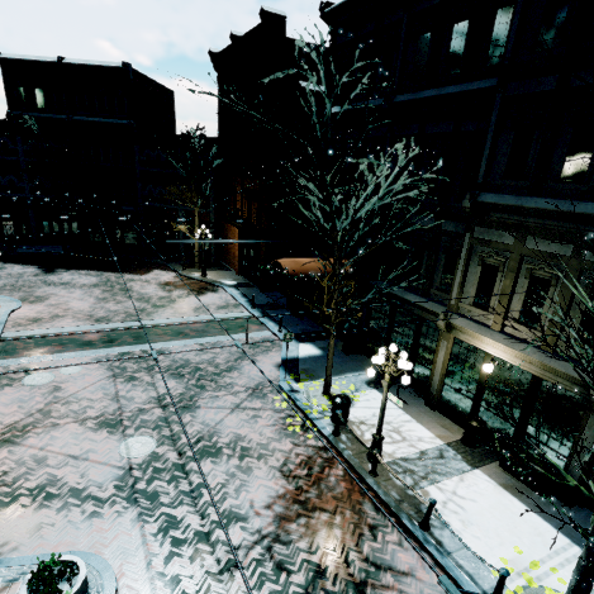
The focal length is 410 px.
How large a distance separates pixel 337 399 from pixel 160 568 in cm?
687

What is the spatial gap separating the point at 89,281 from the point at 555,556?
92.8ft

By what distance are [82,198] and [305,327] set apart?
26.5 m

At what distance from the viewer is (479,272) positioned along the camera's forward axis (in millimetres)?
12590

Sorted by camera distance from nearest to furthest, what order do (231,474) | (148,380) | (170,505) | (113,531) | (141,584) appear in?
1. (141,584)
2. (113,531)
3. (170,505)
4. (231,474)
5. (148,380)

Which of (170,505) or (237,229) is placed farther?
(237,229)

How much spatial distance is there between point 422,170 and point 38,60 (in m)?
33.4

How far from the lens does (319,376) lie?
16251 millimetres

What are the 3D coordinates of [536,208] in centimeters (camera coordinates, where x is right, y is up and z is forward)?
(612, 219, 1056)

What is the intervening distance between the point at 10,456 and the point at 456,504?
1201 cm

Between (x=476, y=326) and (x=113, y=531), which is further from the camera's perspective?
(x=476, y=326)

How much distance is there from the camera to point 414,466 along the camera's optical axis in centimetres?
1122

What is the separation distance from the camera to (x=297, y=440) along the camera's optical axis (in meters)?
12.3

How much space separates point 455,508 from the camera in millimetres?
9755

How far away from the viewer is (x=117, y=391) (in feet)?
47.1

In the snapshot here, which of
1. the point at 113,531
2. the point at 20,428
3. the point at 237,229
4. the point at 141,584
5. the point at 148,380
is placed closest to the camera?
the point at 141,584

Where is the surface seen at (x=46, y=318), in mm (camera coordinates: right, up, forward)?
(-12625, -1209, 20621)

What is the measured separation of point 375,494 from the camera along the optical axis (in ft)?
33.4

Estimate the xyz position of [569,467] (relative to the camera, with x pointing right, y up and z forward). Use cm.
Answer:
(715, -451, 1009)

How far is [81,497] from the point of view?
954 centimetres

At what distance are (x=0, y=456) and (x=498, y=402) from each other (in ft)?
47.1

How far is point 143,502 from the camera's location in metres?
9.50
